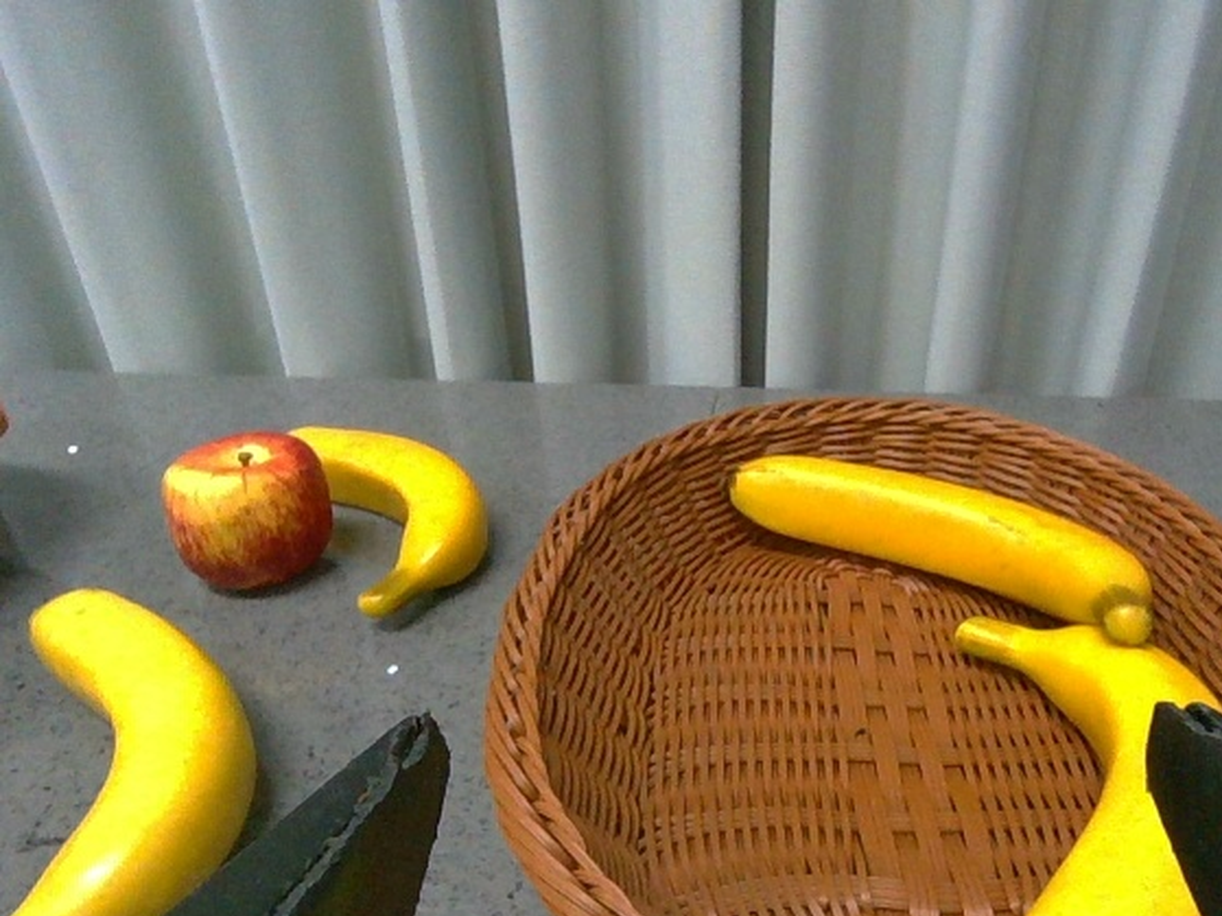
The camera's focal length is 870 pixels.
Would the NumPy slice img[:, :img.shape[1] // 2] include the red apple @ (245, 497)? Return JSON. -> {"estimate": "yes"}
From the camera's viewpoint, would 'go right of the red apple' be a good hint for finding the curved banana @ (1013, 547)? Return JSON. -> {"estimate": "yes"}
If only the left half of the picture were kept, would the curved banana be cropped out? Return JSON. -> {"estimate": "yes"}
